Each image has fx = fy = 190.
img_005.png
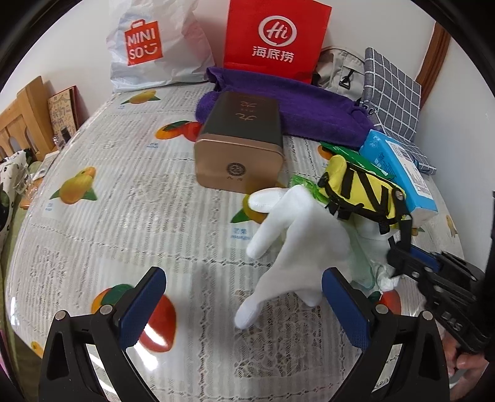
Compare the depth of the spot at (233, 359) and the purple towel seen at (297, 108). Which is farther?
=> purple towel seen at (297, 108)
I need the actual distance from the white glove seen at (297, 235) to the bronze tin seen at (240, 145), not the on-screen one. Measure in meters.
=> 0.086
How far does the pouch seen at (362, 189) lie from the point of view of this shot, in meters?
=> 0.171
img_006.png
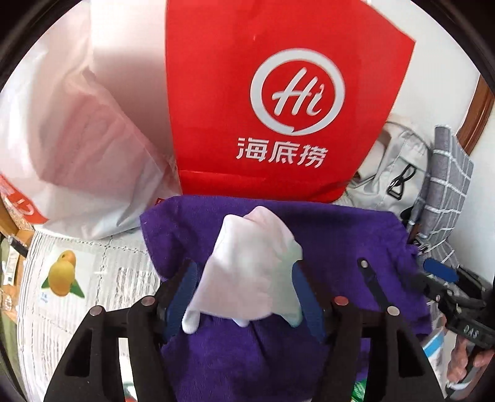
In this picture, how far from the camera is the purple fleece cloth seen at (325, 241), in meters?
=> 0.232
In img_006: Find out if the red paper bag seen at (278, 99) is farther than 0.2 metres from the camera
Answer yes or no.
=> no
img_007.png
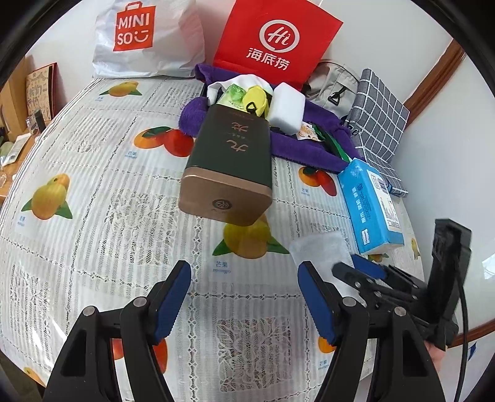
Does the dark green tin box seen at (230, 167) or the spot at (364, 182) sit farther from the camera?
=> spot at (364, 182)
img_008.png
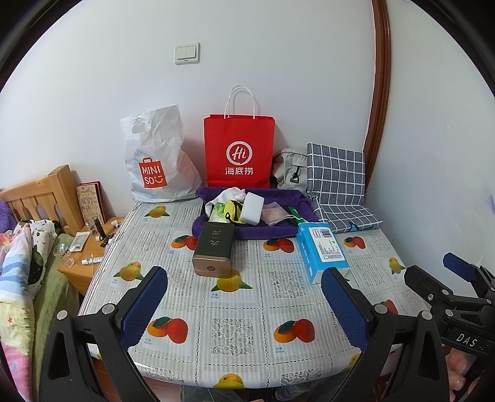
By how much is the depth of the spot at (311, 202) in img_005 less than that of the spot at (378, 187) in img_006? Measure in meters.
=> 0.103
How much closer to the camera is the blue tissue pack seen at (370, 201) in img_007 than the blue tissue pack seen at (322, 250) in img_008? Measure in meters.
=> 0.165
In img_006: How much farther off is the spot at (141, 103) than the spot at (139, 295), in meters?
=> 0.045
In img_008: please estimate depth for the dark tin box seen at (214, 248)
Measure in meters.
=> 0.397
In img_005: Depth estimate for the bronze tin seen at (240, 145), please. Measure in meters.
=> 0.152
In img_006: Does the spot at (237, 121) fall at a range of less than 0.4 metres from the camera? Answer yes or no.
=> yes
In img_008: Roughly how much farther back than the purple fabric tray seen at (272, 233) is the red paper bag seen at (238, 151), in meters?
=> 0.099
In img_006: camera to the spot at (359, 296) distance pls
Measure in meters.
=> 0.193
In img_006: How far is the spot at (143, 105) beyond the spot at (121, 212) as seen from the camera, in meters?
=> 0.042
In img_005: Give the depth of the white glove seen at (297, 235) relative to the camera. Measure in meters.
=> 0.135
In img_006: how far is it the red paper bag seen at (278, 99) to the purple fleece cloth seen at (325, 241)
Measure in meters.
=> 0.180
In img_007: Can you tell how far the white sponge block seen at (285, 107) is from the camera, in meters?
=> 0.253
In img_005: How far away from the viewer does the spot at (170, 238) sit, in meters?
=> 0.163
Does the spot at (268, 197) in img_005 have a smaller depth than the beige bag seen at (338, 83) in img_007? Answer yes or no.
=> yes
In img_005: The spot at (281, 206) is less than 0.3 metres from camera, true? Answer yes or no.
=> yes
